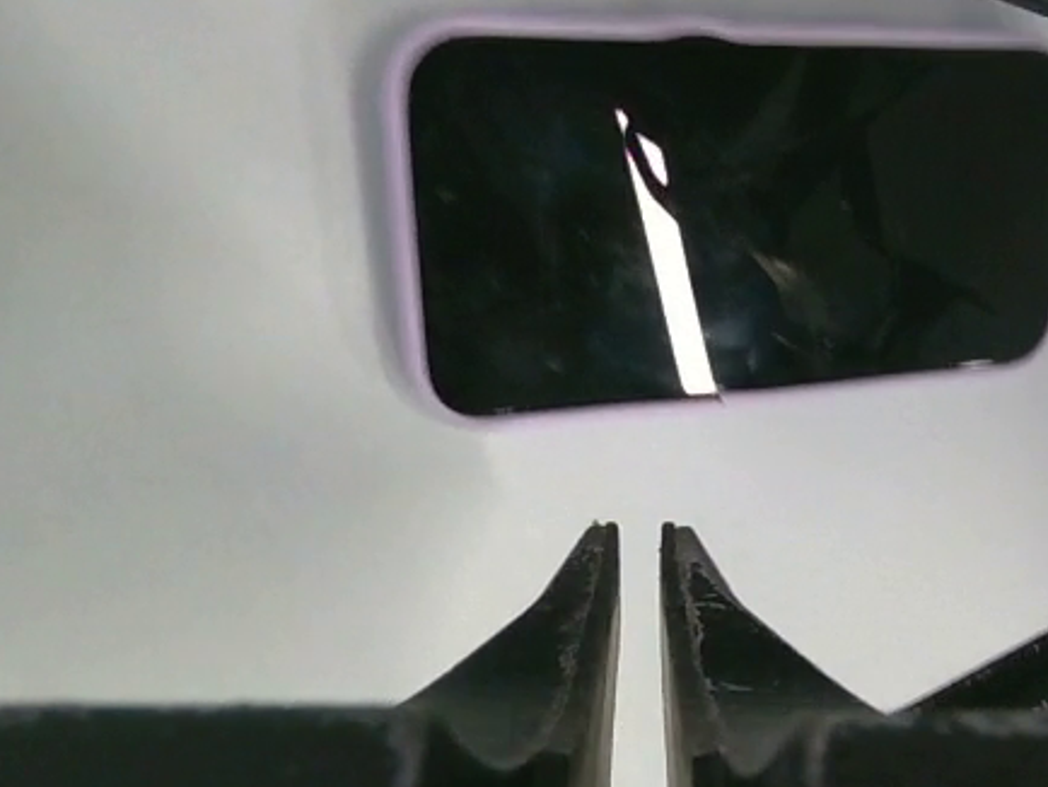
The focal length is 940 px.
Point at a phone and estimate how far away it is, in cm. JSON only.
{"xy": [650, 213], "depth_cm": 18.9}
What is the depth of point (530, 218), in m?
0.181
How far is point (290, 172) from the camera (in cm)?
17.0
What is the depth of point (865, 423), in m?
0.225
